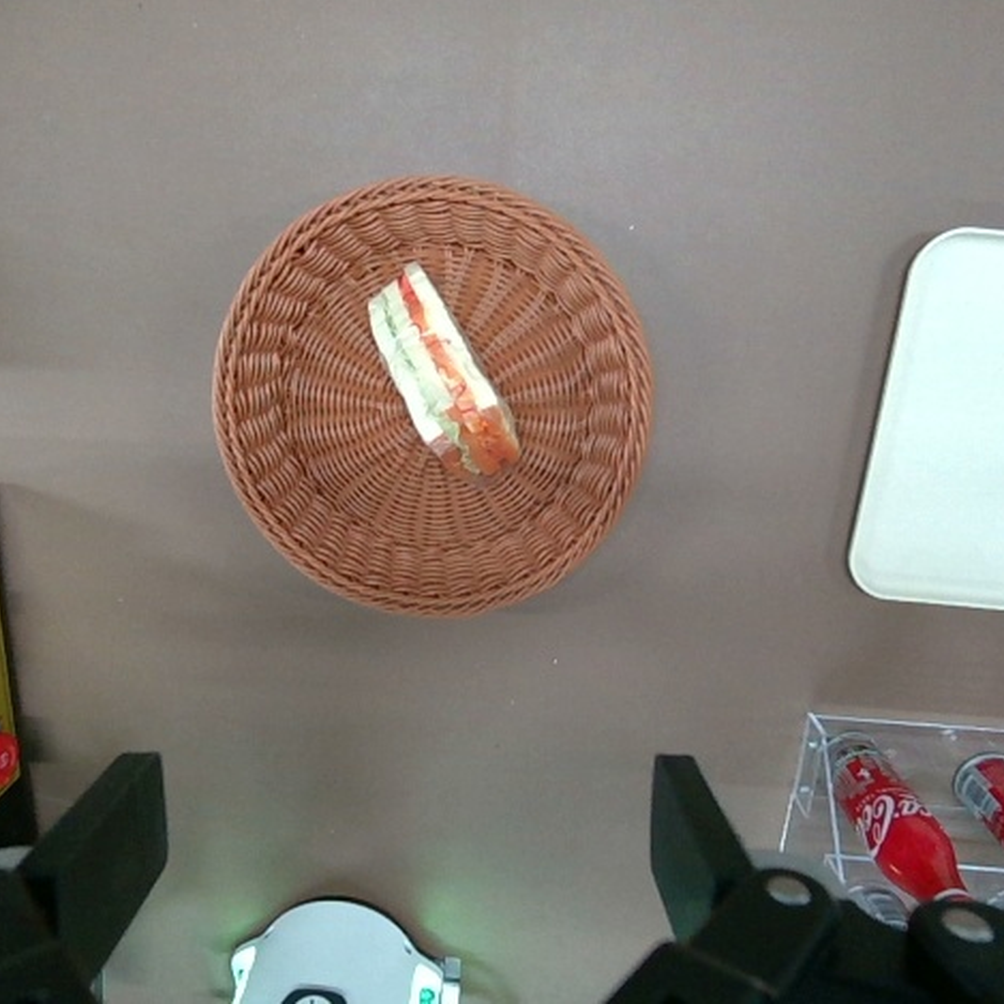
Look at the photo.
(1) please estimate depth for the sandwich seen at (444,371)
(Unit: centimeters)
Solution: From the viewpoint of this photo, the sandwich seen at (444,371) is 50.2 centimeters away.
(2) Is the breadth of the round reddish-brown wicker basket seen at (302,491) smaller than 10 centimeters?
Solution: No.
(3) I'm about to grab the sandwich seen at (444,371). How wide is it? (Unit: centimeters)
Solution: The width of the sandwich seen at (444,371) is 5.1 centimeters.
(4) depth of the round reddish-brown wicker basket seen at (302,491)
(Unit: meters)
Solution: The camera sees the round reddish-brown wicker basket seen at (302,491) at a depth of 0.607 meters.
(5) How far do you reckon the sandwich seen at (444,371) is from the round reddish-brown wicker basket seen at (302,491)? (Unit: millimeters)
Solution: The direct distance between the sandwich seen at (444,371) and the round reddish-brown wicker basket seen at (302,491) works out to 167 millimeters.
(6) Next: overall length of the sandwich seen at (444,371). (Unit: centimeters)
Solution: Based on the photo, the length of the sandwich seen at (444,371) is estimated at 14.8 centimeters.
